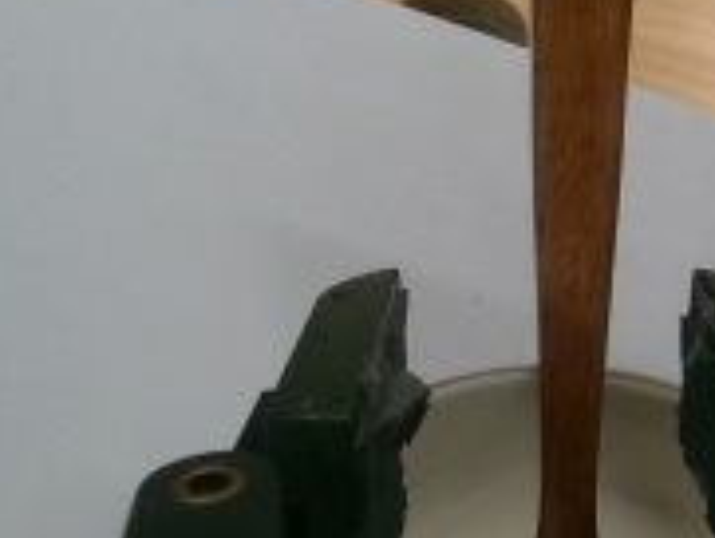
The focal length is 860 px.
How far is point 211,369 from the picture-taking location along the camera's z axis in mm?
222

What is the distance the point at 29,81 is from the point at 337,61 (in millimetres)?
93

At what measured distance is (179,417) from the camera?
21.6cm

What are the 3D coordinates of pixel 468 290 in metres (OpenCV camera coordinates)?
(0.030, 0.006, 0.228)

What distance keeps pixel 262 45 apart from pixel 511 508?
6.91 inches

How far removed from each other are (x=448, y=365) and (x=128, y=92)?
131 mm

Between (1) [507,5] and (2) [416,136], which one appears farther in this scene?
(1) [507,5]

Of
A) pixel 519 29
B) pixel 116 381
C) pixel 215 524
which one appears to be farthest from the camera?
pixel 519 29

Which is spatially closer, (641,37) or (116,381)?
(116,381)

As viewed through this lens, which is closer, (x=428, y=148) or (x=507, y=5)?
(x=428, y=148)

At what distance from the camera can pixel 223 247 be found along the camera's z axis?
0.240 meters

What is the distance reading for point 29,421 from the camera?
0.219 metres

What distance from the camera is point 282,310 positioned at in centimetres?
22.9

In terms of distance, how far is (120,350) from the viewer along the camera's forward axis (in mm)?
227

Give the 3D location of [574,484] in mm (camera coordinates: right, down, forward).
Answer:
(30, 29, 113)

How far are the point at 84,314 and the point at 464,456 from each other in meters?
0.125

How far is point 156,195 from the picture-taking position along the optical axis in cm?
25.1

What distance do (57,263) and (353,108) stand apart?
0.093 metres

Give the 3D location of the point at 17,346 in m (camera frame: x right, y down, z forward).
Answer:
(-0.085, 0.020, 0.230)

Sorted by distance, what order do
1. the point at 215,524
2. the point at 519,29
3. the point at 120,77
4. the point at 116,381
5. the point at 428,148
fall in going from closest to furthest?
the point at 215,524, the point at 116,381, the point at 428,148, the point at 120,77, the point at 519,29

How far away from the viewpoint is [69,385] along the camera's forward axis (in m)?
0.223

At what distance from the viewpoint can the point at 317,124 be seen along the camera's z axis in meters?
0.260

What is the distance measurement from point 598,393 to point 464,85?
16.8 centimetres
